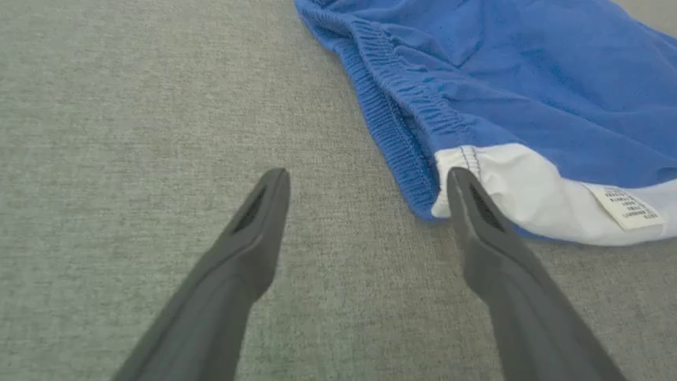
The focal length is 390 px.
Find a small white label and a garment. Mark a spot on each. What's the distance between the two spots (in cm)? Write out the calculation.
Small white label: pixel (628, 209), depth ≈ 17.0 cm
Garment: pixel (660, 167), depth ≈ 19.5 cm
Offset across the image ≈ 3.7 cm
Depth offset = 19.5 - 17.0 = 2.5 cm
Straight-line distance = sqrt(offset across the image^2 + depth offset^2) = sqrt(3.7^2 + 2.5^2) = 4.5 cm
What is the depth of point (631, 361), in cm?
15.3
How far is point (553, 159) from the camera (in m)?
0.18
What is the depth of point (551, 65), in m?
0.22
